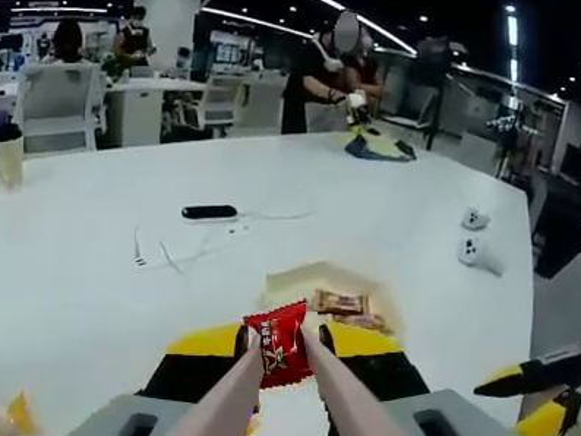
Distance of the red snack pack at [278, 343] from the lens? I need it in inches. Roughly 4.5in
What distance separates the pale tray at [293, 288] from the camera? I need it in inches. Roughly 18.8in
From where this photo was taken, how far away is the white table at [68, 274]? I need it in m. Roughly 0.379m
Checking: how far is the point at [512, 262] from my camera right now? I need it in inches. Roughly 26.6in
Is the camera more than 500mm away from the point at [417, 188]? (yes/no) Yes
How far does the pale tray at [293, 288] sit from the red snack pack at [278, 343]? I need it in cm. Roughly 36.9cm
